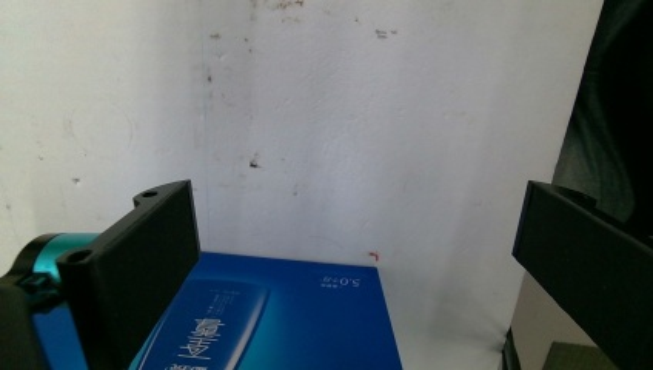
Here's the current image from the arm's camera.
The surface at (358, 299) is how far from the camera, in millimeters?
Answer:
256 millimeters
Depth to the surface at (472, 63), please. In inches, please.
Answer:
10.2 inches
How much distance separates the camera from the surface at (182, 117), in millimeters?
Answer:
269 millimeters
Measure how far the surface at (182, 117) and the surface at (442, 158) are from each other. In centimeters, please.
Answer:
21.7 centimeters
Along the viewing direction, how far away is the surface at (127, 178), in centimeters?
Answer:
28.3 centimeters
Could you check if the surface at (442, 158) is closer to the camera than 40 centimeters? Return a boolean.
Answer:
true
